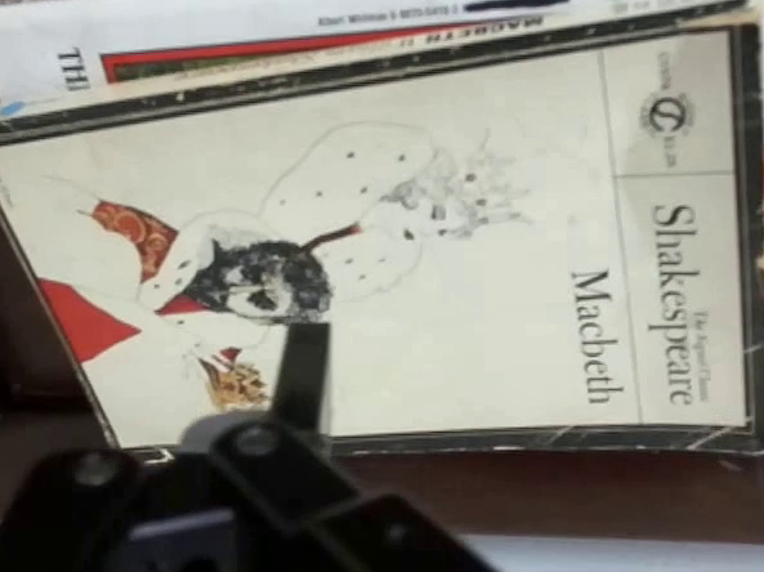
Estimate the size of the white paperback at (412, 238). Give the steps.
Real size ≈ 17.5 cm
Endpoints: (28, 266), (758, 213)
Size in the image = √((758 - 28)² + (266 - 213)²) = 732 px
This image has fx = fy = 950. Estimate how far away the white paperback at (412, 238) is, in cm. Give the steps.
Distance = focal length · real size / size in the image = 950 · 17.5 / 732 = 22.7 cm
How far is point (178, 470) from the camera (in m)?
0.12
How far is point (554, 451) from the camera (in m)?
0.26
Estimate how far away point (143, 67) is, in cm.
22.1
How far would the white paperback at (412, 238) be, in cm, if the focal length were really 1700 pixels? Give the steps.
Distance = focal length · real size / size in the image = 1700 · 17.5 / 732 = 40.6 cm
